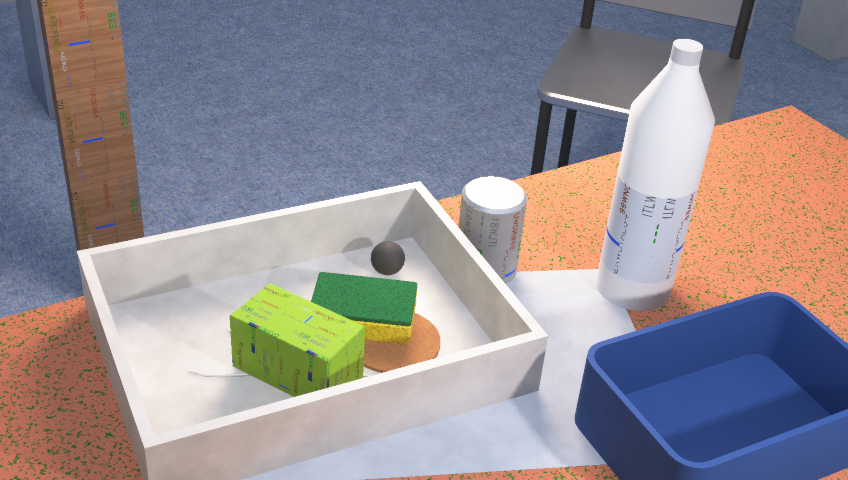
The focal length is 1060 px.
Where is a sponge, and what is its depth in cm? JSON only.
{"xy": [370, 304], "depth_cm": 113.3}
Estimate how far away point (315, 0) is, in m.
3.886
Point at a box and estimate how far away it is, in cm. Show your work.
Location: (295, 343)
Edge pixels: (277, 387), (315, 304)
Size in pixels = sqrt((315 - 277)^2 + (387 - 304)^2) = 91 px
Real size: about 9.2 cm
Distance from the camera = focal length * real size / size in pixels = 1060 * 9.2 / 91 = 107.2 cm
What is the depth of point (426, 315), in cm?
118.0
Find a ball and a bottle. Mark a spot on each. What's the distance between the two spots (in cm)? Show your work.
Ball: at (387, 258), depth: about 120.8 cm
Bottle: at (656, 184), depth: about 111.6 cm
Gap in the image plane: about 29.7 cm
Depth gap = 120.8 - 111.6 = 9.2 cm
Total distance = sqrt(gap in the image plane^2 + depth gap^2) = sqrt(29.7^2 + 9.2^2) = 31.1 cm
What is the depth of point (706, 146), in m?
1.107
